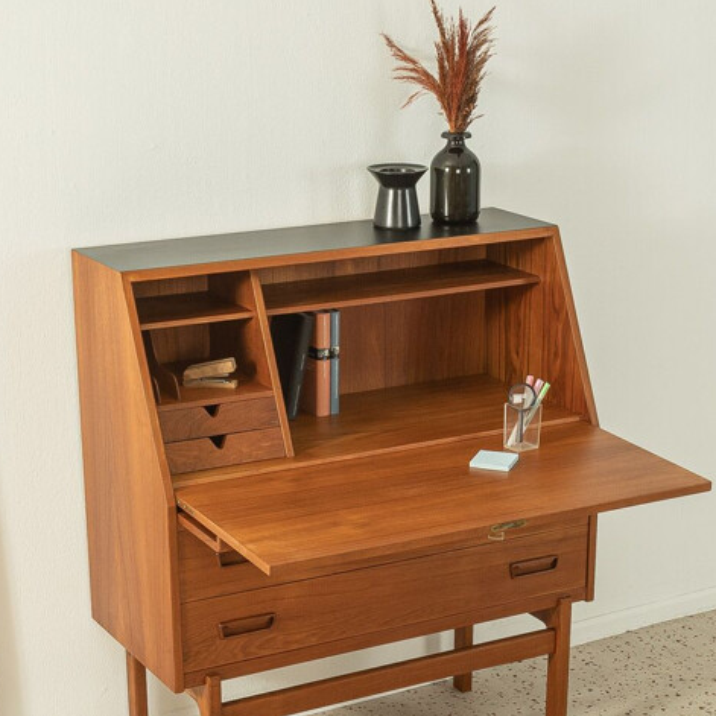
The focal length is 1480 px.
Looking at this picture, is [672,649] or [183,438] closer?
[183,438]

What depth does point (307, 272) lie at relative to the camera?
10.8 feet

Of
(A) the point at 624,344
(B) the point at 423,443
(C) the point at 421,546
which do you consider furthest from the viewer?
(A) the point at 624,344

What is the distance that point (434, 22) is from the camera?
11.0 ft

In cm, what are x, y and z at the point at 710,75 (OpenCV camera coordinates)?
(90, -72, 382)

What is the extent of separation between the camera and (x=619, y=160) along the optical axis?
147 inches

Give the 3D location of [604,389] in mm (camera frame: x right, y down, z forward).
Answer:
(637, 83, 3838)

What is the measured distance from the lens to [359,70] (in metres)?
3.30

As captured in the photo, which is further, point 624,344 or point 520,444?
point 624,344

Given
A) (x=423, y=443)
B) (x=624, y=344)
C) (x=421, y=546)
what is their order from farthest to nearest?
(x=624, y=344) > (x=423, y=443) > (x=421, y=546)

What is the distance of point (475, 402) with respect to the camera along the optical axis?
340 cm

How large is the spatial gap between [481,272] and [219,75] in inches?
29.4

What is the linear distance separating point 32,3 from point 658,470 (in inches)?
61.1

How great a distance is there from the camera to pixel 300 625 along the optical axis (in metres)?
3.05

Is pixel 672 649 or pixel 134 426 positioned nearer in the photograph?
pixel 134 426

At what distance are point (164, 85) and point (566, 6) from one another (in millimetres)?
1036

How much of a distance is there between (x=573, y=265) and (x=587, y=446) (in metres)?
0.70

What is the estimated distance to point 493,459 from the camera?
3032mm

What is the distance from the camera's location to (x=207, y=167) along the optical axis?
3.17 m

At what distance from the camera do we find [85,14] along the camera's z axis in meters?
2.97

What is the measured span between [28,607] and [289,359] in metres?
0.79

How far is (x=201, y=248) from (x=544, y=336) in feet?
2.72

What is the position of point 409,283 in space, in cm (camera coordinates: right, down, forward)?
(11, -16, 329)
